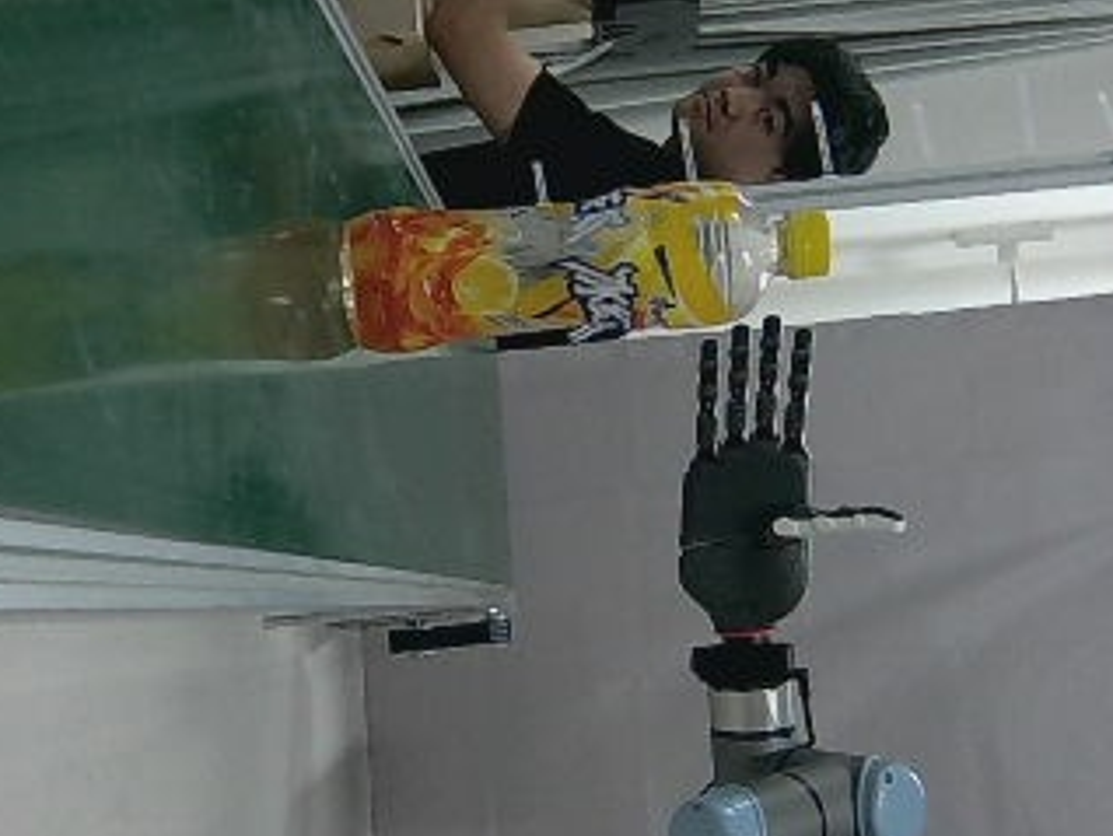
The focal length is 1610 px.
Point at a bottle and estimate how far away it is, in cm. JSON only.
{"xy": [614, 278], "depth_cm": 75.4}
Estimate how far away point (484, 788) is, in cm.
177.8
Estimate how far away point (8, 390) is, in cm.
31.7
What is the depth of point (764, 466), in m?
1.40
